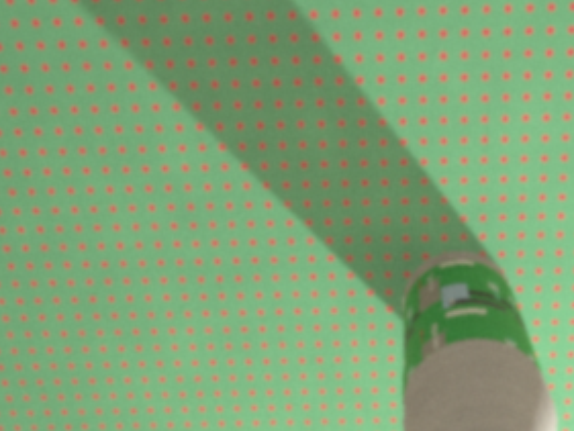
<question>What is the Euclidean distance between the bottle at column 474, row 401 and the spot at column 462, row 64?</question>
<answer>About 18.2 centimetres</answer>
<question>Compute the norm of the vector from the spot at column 474, row 235 to the spot at column 528, row 380.</question>
<answer>About 13.5 centimetres</answer>
<question>Determine whether the spot at column 515, row 90 is positioned farther from the camera than the bottle at column 474, row 401. Write 1 for yes and 0 for no.</question>
<answer>1</answer>
<question>Quick one: the spot at column 299, row 148 or the spot at column 90, row 391, which is farther out from the camera?</question>
<answer>The spot at column 90, row 391</answer>
<question>The spot at column 462, row 64 and the spot at column 528, row 380: which is further from the camera?</question>
<answer>The spot at column 462, row 64</answer>
<question>Estimate how far the spot at column 299, row 148 lies from the spot at column 33, row 270 in the physical scene.</question>
<answer>About 16.8 centimetres</answer>
<question>What depth does the camera see the spot at column 474, row 235 at?</question>
<answer>About 38.8 centimetres</answer>
<question>what depth is the spot at column 33, row 270 at</question>
<answer>About 43.4 centimetres</answer>
